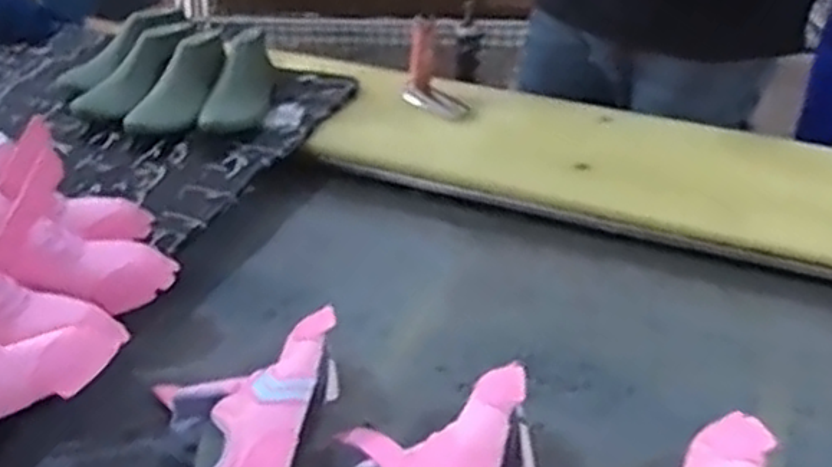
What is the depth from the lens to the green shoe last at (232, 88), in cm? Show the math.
Edges: (260, 30), (220, 134)
Physical size across the line of sight ≈ 15.3 cm
Size in the image = sqrt((260 - 220)^2 + (134 - 30)^2) = 111 px
Focal length ≈ 920 px
Depth = focal length * physical size / size in the image = 920 * 15.3 / 111 = 126.8 cm
